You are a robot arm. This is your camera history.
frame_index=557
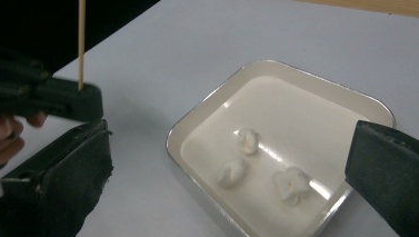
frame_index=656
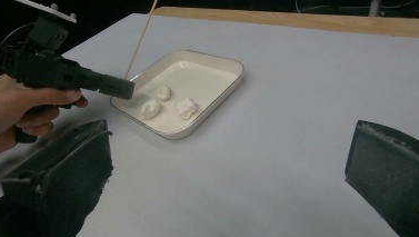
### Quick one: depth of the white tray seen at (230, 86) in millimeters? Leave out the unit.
294

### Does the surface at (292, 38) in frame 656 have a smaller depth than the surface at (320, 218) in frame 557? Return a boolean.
False

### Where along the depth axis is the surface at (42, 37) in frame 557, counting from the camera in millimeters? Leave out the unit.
720

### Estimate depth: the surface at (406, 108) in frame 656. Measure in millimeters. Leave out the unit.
238

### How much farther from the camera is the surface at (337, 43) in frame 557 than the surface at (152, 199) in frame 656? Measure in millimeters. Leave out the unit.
50

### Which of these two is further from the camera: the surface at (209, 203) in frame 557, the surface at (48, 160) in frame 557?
surface at (209, 203) in frame 557

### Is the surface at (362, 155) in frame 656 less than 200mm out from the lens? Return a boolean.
True

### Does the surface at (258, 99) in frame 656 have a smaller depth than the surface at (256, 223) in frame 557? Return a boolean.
False

